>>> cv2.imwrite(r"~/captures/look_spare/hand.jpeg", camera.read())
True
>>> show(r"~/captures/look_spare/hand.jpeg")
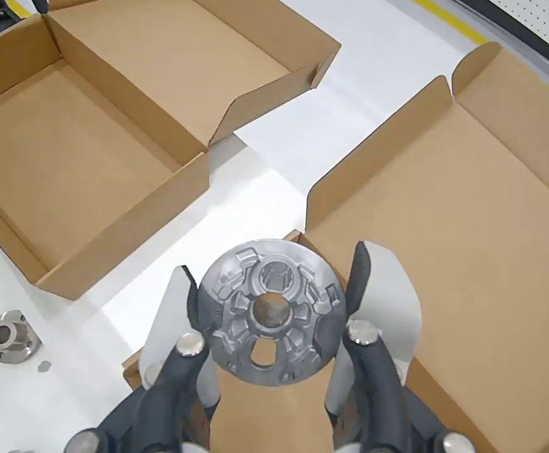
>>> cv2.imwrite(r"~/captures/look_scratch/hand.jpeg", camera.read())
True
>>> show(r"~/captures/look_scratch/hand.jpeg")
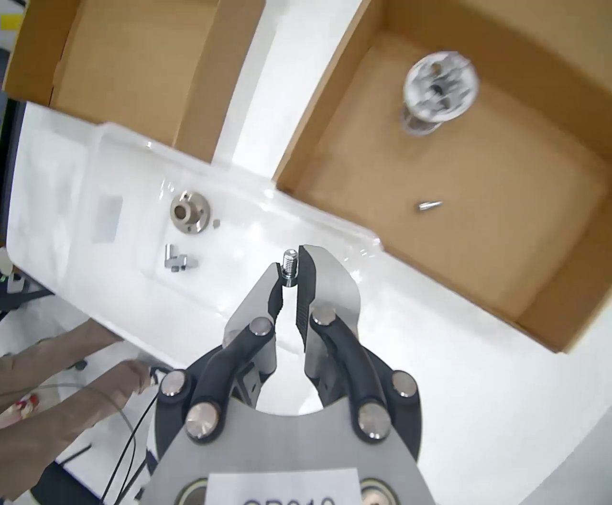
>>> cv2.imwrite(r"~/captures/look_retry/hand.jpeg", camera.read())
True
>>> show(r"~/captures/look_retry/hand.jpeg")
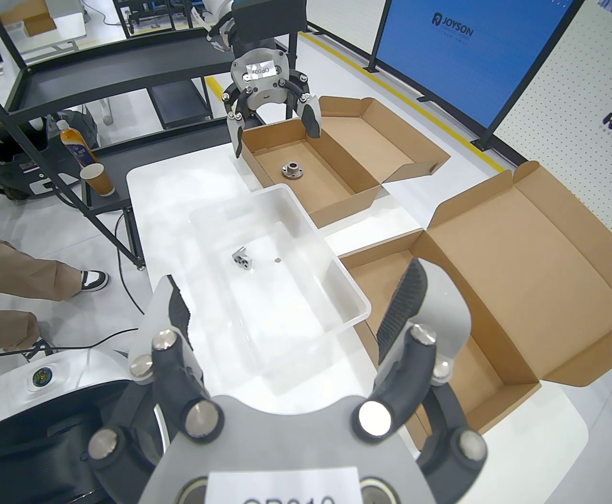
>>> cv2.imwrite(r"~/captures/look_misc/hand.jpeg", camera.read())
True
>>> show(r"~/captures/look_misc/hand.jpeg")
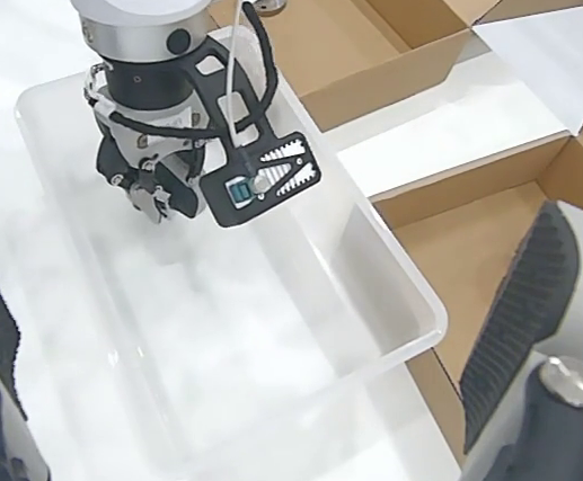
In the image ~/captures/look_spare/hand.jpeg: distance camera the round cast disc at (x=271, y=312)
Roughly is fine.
4 inches.

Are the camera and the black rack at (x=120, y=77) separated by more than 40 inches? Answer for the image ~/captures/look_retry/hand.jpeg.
No.

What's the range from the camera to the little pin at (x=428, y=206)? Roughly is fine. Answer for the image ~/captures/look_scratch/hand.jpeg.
10 inches.

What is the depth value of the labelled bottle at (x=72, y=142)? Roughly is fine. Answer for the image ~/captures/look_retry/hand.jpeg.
29 inches.

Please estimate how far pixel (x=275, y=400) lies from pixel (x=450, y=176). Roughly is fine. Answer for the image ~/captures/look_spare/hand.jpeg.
12 inches.

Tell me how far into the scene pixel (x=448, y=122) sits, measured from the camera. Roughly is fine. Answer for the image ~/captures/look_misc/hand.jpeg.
21 inches.

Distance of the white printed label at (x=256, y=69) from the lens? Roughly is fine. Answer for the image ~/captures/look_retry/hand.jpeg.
11 inches.

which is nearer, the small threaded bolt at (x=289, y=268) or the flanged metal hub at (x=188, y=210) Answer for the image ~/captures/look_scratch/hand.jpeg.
The small threaded bolt.

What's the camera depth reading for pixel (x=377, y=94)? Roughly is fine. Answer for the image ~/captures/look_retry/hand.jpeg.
80 inches.

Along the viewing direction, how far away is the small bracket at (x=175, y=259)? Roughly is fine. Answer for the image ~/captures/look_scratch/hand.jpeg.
13 inches.

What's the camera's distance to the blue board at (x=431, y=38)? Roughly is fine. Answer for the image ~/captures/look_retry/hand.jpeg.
66 inches.

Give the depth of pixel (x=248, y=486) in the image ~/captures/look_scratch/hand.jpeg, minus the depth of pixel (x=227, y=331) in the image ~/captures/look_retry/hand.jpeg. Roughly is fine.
-14 inches.

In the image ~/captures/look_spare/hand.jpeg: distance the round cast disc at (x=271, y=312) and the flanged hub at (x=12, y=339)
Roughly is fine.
13 inches.

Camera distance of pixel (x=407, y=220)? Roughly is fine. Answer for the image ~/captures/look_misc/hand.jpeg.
18 inches.

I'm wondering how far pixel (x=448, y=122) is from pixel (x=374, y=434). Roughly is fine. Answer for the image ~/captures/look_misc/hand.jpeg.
12 inches.

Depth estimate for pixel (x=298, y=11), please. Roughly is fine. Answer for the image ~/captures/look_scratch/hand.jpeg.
10 inches.

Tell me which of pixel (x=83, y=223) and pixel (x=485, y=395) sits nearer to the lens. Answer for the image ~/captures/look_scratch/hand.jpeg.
Pixel (x=485, y=395).

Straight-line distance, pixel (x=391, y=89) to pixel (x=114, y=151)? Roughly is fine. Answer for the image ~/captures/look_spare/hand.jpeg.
48 inches.

